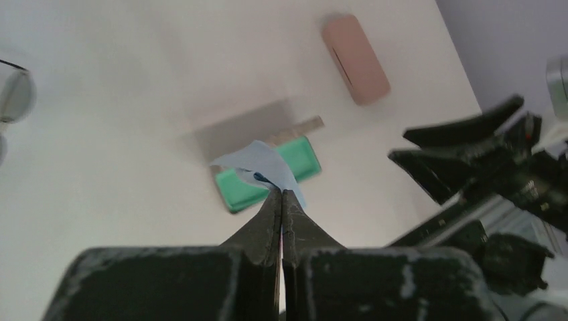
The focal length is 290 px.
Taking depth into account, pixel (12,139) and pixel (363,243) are 512mm apart.
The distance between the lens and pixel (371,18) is 583mm.
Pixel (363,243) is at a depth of 491mm.
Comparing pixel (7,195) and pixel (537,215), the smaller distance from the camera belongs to pixel (537,215).
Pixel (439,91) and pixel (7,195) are 738mm apart.
